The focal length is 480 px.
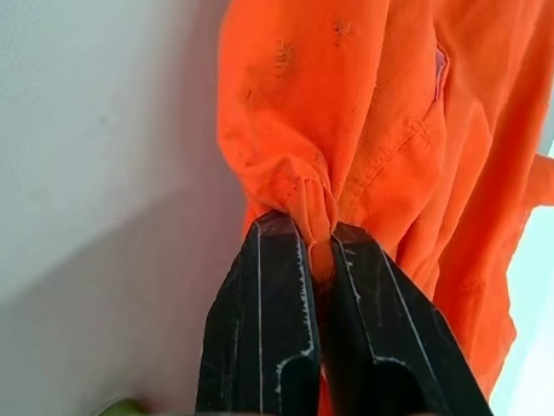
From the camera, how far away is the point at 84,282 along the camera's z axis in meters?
0.090

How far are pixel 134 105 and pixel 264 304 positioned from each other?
0.050 m

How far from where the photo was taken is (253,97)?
92mm

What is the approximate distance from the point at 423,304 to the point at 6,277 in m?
0.067

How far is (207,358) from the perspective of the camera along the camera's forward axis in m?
0.062

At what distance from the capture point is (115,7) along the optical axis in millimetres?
83

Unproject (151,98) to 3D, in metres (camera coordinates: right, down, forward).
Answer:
(-0.025, -0.022, 0.095)

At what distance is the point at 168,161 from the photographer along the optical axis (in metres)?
0.101

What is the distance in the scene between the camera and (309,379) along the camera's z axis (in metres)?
0.061

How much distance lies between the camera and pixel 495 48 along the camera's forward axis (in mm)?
169

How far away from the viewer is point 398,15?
0.365ft

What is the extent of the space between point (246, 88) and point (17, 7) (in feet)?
0.132

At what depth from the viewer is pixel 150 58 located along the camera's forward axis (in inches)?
3.66

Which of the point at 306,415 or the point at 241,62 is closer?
the point at 306,415

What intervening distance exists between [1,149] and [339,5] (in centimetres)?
6.7

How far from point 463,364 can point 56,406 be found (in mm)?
74

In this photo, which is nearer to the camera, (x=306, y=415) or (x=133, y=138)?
(x=306, y=415)

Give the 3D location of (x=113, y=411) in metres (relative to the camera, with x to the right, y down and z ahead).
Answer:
(-0.035, 0.043, 0.100)

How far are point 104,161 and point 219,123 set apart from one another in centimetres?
2.3

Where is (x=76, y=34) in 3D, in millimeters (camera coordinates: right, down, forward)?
(-34, -29, 79)

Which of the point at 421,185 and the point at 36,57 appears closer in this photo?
the point at 36,57
